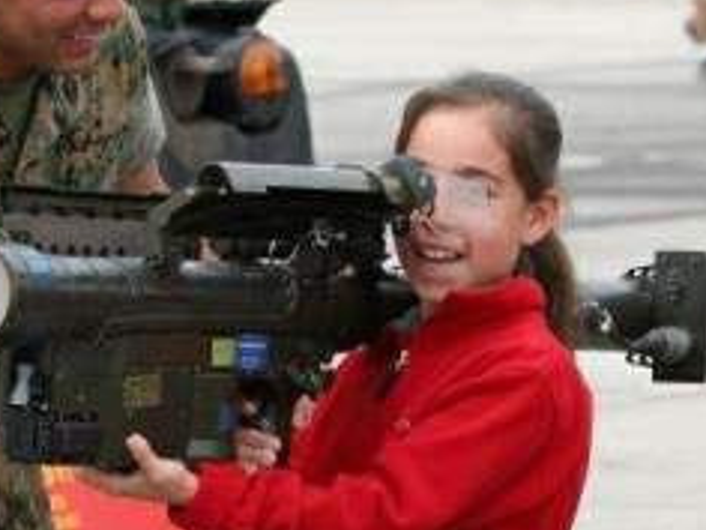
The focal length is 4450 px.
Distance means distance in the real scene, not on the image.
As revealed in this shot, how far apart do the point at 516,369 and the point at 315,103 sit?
54.9 ft

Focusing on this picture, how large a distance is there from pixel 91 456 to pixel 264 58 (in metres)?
4.15

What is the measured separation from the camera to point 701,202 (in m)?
17.2

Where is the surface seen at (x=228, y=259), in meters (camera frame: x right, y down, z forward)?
(-0.12, -0.01, 4.47)

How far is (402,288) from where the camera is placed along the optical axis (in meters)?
4.68

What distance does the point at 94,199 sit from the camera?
4514 mm

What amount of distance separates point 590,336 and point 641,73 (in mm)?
18977

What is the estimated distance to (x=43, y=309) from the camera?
13.9ft

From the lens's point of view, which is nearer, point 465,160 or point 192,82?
point 465,160

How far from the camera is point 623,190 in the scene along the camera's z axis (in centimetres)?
1759

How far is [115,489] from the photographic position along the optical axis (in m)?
4.38

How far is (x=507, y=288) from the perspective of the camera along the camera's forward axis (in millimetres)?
4726

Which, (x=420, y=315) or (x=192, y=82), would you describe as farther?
(x=192, y=82)

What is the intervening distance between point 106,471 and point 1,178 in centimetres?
76

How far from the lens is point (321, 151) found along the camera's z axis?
1896 cm

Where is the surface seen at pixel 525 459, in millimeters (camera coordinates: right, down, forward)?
(182, 206, 4716)

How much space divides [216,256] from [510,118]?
448 millimetres

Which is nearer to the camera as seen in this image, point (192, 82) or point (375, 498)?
point (375, 498)

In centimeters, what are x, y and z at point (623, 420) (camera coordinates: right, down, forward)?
(74, 42, 1211)

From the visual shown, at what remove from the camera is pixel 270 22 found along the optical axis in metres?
27.1

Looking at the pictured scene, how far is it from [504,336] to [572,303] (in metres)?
0.12
